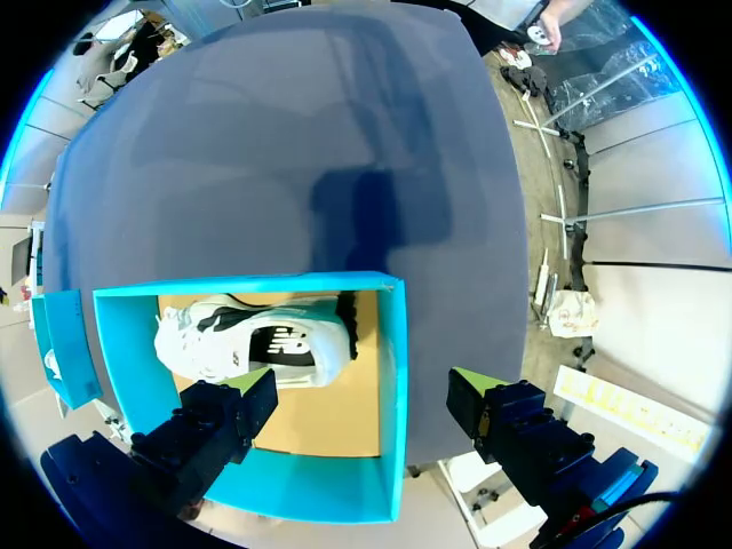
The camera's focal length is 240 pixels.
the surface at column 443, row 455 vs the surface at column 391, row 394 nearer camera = The surface at column 391, row 394.
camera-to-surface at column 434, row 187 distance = 11.9 inches.
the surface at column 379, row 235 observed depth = 11.9 inches.
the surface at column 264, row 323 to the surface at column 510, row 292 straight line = 12.9 inches.
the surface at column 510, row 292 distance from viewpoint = 12.4 inches.
